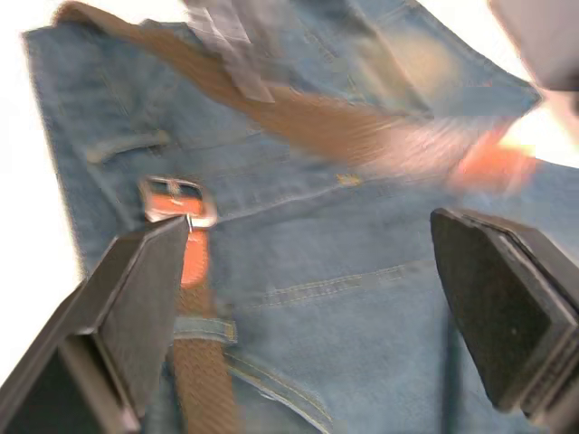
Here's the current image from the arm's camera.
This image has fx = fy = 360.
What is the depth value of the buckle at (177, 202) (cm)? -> Roughly 21 cm.
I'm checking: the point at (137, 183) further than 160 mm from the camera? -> Yes
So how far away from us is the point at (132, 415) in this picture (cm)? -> About 7 cm from the camera.
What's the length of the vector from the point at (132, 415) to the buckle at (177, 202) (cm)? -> Best guess: 16 cm.
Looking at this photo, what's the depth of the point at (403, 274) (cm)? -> That's 24 cm.
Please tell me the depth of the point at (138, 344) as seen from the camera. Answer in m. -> Around 0.07 m.
